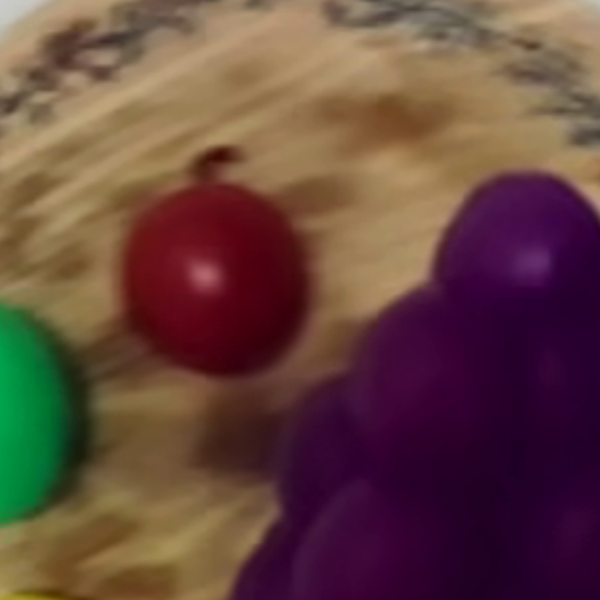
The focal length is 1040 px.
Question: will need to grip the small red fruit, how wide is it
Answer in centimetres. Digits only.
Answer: 4.9

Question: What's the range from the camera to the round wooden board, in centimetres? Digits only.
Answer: 27.3

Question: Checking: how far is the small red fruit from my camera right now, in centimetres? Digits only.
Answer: 24.8

